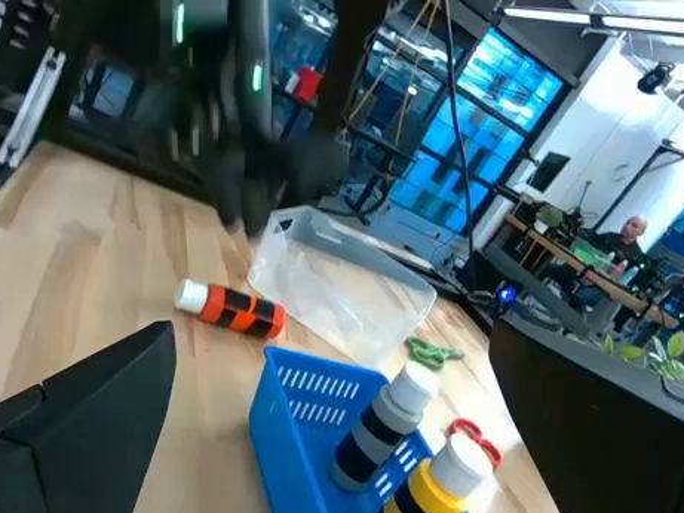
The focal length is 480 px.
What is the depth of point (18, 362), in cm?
29.3
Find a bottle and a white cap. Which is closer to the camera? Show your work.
Bottle: pixel (389, 420), depth ≈ 31.2 cm
White cap: pixel (462, 467), depth ≈ 25.7 cm
Depths: 25.7 < 31.2
Answer: white cap
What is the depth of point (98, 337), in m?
0.348
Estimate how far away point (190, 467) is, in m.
0.291
